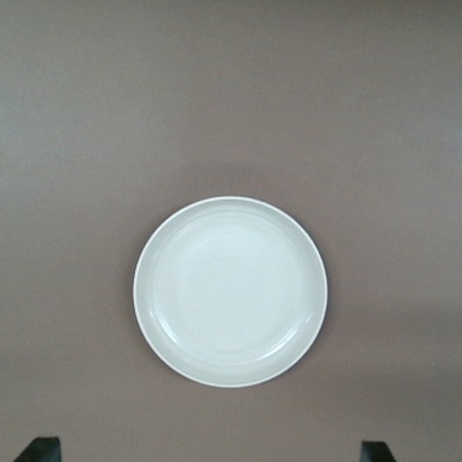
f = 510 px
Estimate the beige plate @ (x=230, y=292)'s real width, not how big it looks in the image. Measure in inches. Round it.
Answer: 8 inches.
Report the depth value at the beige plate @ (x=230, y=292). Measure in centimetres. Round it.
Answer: 54 centimetres.
